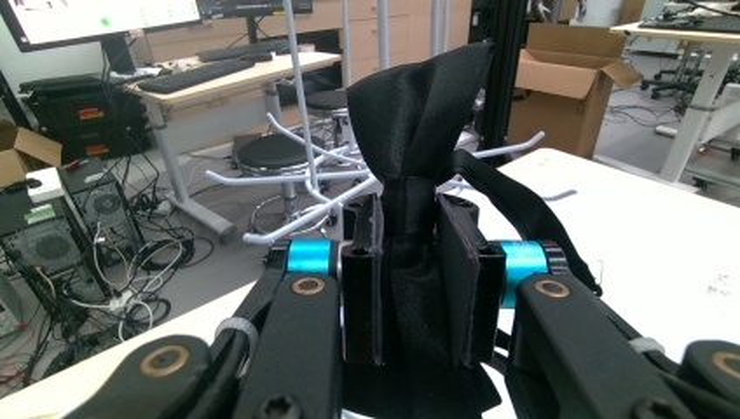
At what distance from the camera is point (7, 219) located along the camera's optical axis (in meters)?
1.13

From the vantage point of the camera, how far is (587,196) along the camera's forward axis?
1.986 ft

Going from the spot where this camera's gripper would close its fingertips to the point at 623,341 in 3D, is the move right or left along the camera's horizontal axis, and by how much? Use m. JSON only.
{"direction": "right", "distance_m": 0.028}

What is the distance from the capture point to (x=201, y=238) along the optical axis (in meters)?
1.64

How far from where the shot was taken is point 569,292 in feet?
0.22

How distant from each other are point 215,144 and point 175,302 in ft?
4.67

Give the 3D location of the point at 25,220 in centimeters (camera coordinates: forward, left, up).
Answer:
(112.2, 102.9, -3.3)

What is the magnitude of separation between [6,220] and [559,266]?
153.4 cm

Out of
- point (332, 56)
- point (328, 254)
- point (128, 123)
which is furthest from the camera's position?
point (128, 123)

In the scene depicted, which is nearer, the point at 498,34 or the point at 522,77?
the point at 498,34

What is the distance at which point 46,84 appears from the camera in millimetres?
2048

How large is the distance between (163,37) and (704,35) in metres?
2.55

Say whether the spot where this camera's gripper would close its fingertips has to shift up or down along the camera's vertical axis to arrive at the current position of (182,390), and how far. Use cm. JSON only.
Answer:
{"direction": "down", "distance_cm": 1.6}

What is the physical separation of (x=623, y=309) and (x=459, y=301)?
16.47 inches

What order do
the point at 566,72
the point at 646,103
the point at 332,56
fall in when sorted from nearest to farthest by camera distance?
1. the point at 332,56
2. the point at 566,72
3. the point at 646,103

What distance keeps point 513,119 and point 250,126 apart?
4.950ft

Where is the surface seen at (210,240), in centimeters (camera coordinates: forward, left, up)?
(162.7, 68.8, -13.0)

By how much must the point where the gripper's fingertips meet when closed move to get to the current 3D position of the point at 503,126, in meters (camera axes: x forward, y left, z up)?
(1.478, -0.551, 0.358)

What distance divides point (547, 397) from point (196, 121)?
1.92 m

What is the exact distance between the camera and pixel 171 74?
4.428 ft

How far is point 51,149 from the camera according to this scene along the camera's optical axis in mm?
2040

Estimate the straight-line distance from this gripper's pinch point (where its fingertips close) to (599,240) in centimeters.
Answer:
49.5

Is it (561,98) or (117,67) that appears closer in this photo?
(117,67)

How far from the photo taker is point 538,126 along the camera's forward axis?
216.5cm

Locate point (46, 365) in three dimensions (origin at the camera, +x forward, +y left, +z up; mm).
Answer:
(1122, 967, -465)

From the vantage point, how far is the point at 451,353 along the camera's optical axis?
0.08m

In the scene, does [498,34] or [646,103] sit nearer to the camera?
[498,34]
